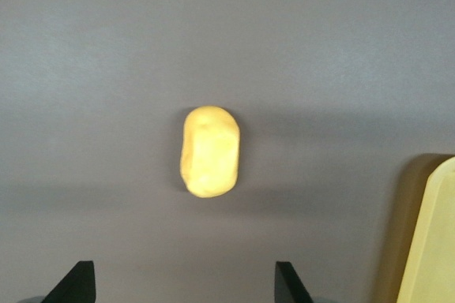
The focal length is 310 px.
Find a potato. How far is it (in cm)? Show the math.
Location: (209, 151)
Endpoints: (210, 106), (210, 197)
Apparent size = 197 - 106 = 91 px
Actual size ~ 8.8 cm
Depth = focal length * actual size / apparent size = 310 * 8.8 / 91 = 30.0 cm
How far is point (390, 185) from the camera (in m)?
0.348
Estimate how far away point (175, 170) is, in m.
0.340
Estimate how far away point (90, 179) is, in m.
0.340
